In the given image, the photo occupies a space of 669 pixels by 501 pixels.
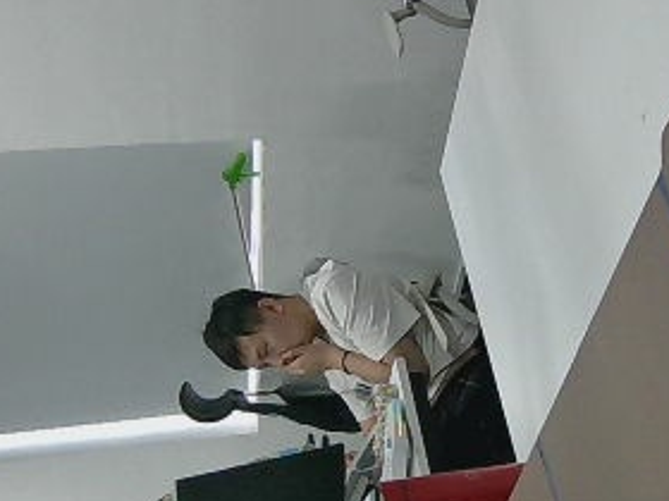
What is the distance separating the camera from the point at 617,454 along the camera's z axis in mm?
887

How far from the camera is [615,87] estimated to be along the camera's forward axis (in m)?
1.086

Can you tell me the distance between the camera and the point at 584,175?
46.63 inches

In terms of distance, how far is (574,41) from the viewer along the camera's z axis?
1186 mm

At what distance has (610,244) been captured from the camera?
1.130 meters

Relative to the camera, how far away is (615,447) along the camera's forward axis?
892 mm

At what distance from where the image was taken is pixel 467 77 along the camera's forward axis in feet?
5.293

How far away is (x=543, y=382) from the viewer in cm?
137.4
